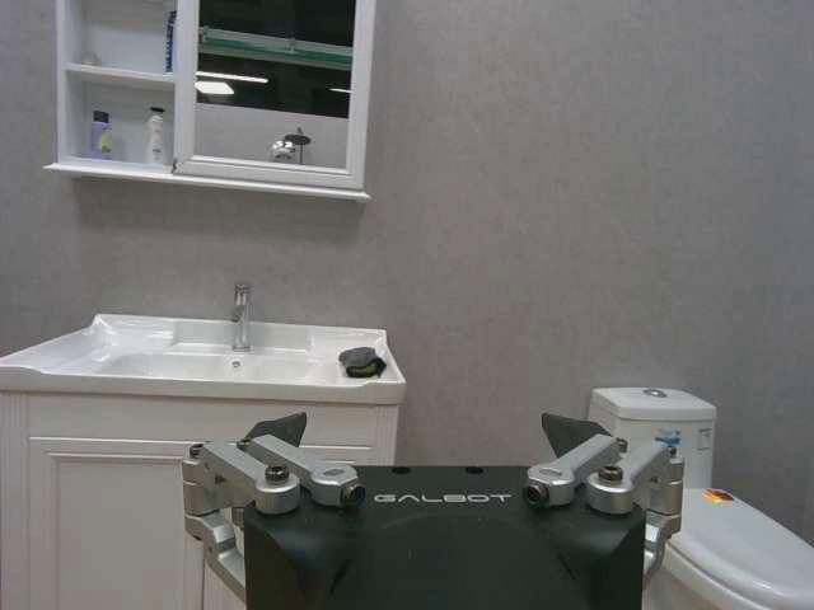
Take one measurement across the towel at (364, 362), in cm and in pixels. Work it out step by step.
Actual size ≈ 11.1 cm
Edge pixels: (340, 362), (384, 362)
Apparent size = 384 - 340 = 44 px
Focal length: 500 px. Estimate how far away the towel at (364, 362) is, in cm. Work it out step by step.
Depth = focal length × actual size / apparent size = 500 × 11.1 / 44 = 126.1 cm
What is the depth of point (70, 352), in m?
1.137
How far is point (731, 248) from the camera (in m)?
1.602
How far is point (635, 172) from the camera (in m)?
1.529
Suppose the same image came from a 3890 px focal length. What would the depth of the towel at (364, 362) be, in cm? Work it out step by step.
Depth = focal length × actual size / apparent size = 3890 × 11.1 / 44 = 981.3 cm
